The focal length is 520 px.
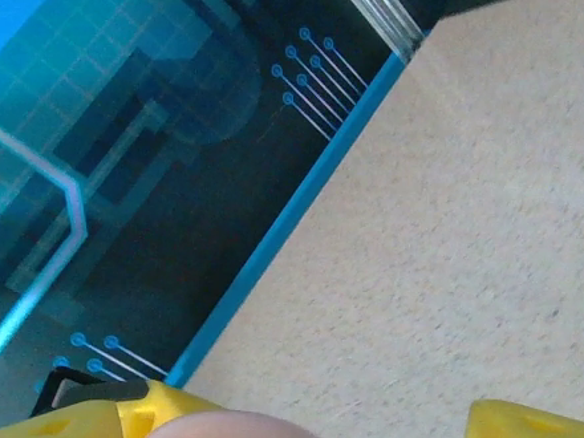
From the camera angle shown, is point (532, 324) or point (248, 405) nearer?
point (532, 324)

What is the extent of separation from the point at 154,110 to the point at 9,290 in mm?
291

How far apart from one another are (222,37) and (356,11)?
9.19 inches

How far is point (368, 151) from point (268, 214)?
18.3 centimetres

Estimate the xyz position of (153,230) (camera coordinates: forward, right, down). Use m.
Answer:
(0.707, -0.189, 0.016)

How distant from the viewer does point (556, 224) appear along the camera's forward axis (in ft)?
1.353

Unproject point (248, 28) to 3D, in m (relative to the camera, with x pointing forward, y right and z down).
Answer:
(0.743, -0.061, -0.270)

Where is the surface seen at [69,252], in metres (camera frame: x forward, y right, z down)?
(0.658, -0.284, 0.043)

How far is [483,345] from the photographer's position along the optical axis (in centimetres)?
39.0

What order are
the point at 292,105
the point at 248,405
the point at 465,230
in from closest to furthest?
the point at 465,230, the point at 248,405, the point at 292,105

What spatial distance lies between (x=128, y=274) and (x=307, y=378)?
0.314 meters

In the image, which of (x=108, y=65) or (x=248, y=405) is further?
(x=108, y=65)

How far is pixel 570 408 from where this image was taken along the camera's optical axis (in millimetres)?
319

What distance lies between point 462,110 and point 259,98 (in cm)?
29.5

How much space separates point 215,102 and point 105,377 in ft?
1.336

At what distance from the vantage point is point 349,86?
836 mm

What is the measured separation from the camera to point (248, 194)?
0.770 meters

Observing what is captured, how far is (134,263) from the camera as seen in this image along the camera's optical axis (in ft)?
2.294

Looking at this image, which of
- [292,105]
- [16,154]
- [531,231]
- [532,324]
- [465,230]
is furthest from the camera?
[292,105]

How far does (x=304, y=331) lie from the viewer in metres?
0.557

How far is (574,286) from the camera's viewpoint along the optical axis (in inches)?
14.52

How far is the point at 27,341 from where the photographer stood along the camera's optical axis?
0.642 m

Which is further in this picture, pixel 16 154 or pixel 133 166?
pixel 133 166
